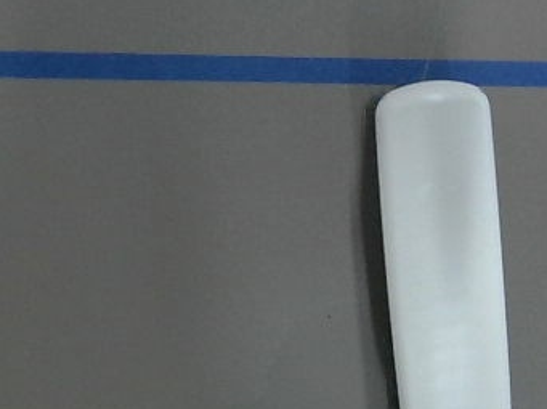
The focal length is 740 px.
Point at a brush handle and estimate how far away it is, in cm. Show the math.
Pixel: (433, 124)
Opposite edges: (393, 344), (505, 335)
Apparent size = √((505 - 393)² + (344 - 335)²) = 112 px
Real size ≈ 4.3 cm
Distance from the camera = focal length · real size / apparent size = 740 · 4.3 / 112 = 28.4 cm
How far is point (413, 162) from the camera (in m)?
0.276
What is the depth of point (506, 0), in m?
0.294
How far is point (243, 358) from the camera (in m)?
0.300
